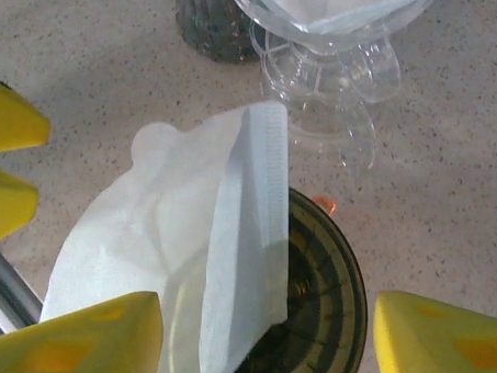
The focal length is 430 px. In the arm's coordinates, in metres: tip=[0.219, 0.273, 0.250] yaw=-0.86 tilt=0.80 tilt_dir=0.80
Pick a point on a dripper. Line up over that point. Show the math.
Dripper: pixel (330, 324)
Going straight down, the gripper lands at: (295, 305)
Gap right in the image ≈ 0.017 m
Gap up in the image ≈ -0.006 m
Image right, in the arm's axes = (cos(yaw), sin(yaw)) = (cos(-0.86), sin(-0.86)) = (0.652, -0.758)
Image up, in the arm's axes = (-sin(yaw), cos(yaw)) = (0.758, 0.652)
Move = gap right * image right + gap up * image up = 0.017 * (0.652, -0.758) + (-0.006) * (0.758, 0.652) = (0.007, -0.017) m
Goal = tip + move = (0.219, 0.273) + (0.007, -0.017) = (0.226, 0.256) m
Distance to move = sqrt(0.007^2 + (-0.017)^2) = 0.018 m
Lined up to begin with (within 0.02 m)? 0.018 < 0.02, so yes
